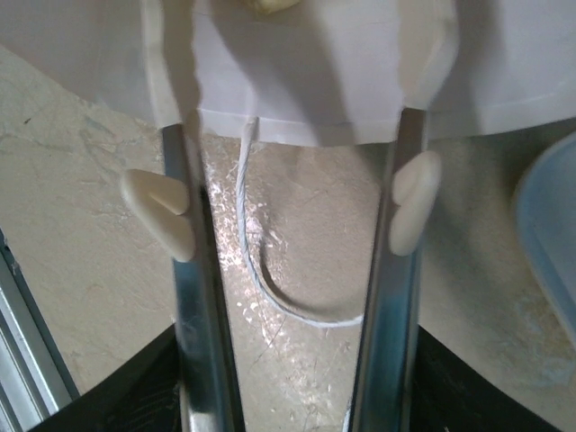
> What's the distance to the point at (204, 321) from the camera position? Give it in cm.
7.4
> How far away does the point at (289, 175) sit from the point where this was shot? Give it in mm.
176
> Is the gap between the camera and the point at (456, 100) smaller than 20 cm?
yes
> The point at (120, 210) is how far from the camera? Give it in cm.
20.5
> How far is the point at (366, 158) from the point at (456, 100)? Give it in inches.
1.8
